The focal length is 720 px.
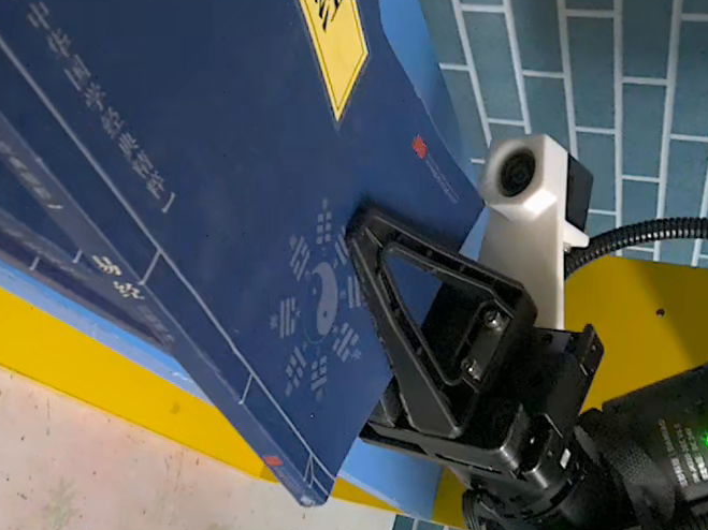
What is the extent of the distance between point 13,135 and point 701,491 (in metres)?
0.250

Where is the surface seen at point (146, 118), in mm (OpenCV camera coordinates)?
(-40, -26, 154)

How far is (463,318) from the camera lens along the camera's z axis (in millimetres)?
248

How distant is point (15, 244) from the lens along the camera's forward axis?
159 millimetres

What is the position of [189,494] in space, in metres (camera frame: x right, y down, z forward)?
(-0.102, 0.140, 0.478)

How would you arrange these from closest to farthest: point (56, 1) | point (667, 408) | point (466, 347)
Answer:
point (56, 1), point (466, 347), point (667, 408)

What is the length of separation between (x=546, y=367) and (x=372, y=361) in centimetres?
6.0

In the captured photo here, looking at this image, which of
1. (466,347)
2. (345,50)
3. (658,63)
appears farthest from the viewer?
(658,63)

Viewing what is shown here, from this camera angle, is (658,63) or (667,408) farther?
(658,63)

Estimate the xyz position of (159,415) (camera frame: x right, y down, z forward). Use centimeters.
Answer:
(-10.6, 8.2, 42.7)

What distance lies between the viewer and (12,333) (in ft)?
1.114

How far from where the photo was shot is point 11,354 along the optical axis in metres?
0.339

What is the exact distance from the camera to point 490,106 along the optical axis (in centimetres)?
65.1

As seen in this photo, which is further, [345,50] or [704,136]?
[704,136]

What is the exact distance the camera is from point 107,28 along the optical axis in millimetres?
141

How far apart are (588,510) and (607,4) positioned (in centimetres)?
36.4

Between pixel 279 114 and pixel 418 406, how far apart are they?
9.8cm

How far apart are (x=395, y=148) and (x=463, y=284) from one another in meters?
0.049

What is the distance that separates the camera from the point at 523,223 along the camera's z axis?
0.286 m

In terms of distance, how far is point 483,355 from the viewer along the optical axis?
239mm

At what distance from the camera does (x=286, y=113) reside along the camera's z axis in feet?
0.639

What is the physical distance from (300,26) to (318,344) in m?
0.083

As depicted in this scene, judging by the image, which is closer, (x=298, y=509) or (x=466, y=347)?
(x=466, y=347)
